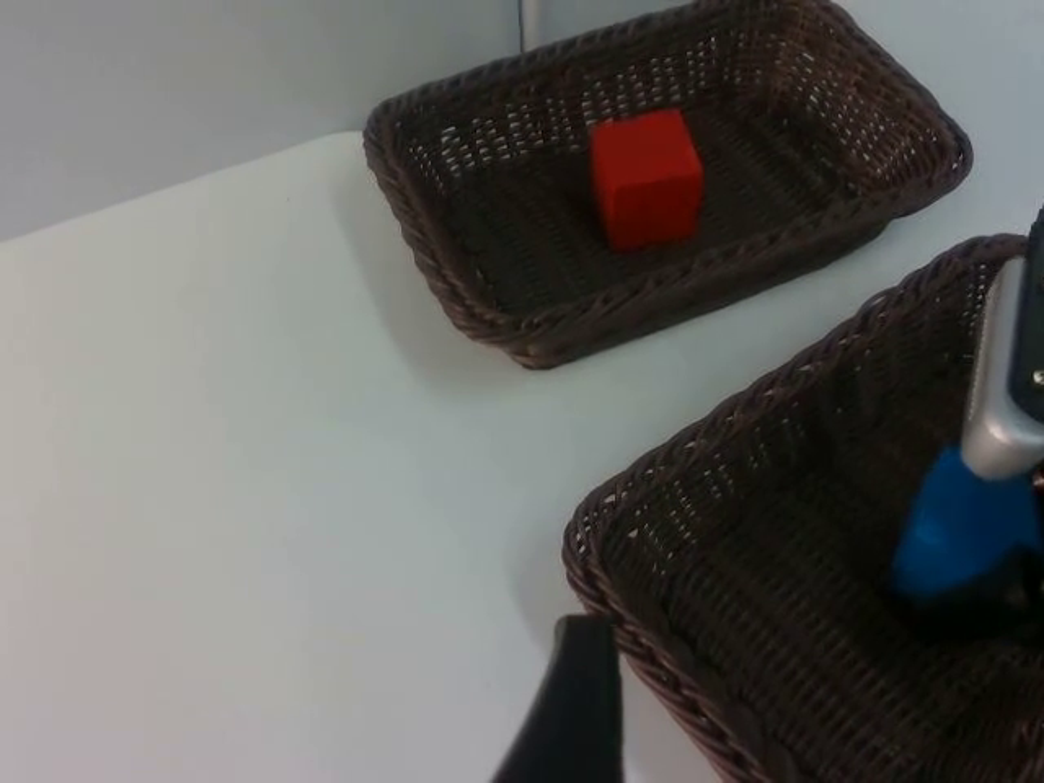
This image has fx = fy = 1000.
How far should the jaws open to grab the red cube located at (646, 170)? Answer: 5.6cm
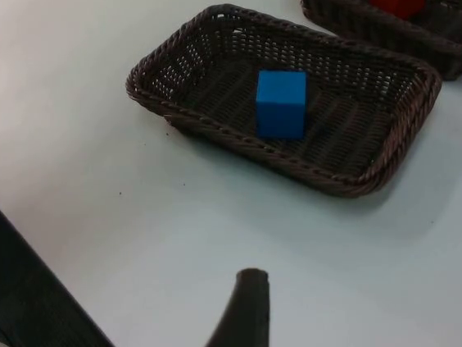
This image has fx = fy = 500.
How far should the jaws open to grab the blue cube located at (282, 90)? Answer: 4.8cm
